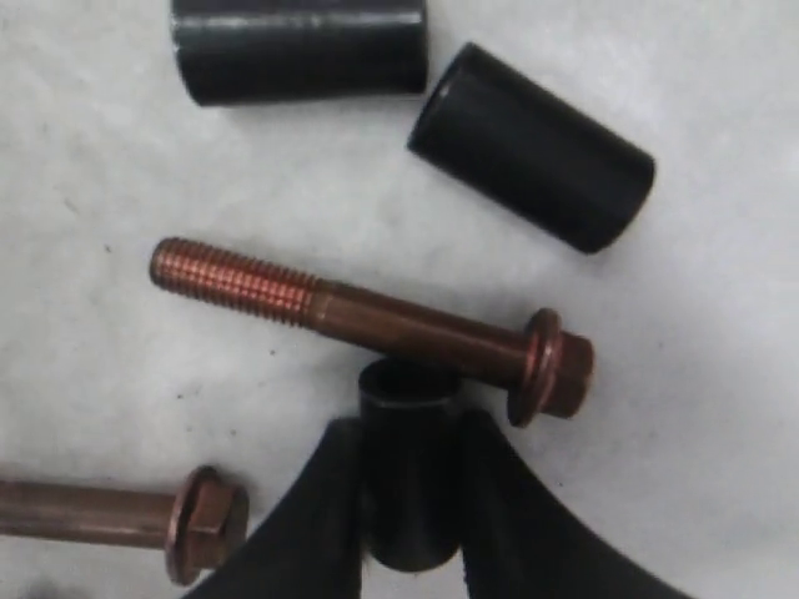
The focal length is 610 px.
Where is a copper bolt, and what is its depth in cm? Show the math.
Location: (197, 524)
Endpoints: (35, 537), (246, 522)
Apparent span = sqrt((246 - 35)^2 + (537 - 522)^2) = 212 px
Physical span: about 4.0 cm
Depth = focal length * physical span / apparent span = 610 * 4.0 / 212 = 11.5 cm
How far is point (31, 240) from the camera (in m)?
0.113
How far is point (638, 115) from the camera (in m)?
0.108
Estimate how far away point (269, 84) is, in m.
0.091
